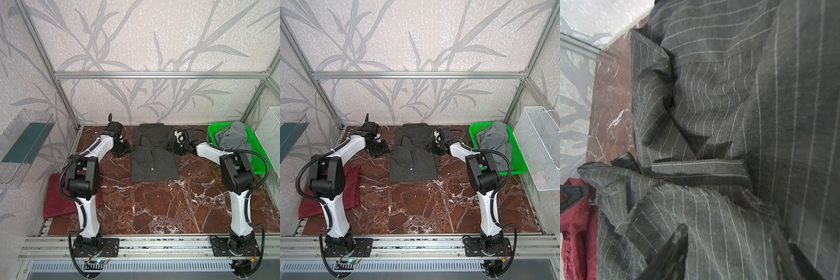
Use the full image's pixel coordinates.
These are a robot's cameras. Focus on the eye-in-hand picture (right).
56 mm — is pixel (737, 198) closer than that to the camera? True or false?
false
How far does the camera sit from the maroon long sleeve shirt at (579, 230)? Report lengths in millimetres. Use a full sentence.
The maroon long sleeve shirt at (579, 230) is at a depth of 384 mm.
For this image, determine the depth of pixel (799, 58). Report lengths in millimetres. Use a full sentence.
The depth of pixel (799, 58) is 87 mm.
Determine the additional camera distance of pixel (596, 217) over pixel (748, 67). Report lengths in millimetres. Use a full sentence.
Subtracting the depth of pixel (748, 67) from that of pixel (596, 217) gives 258 mm.
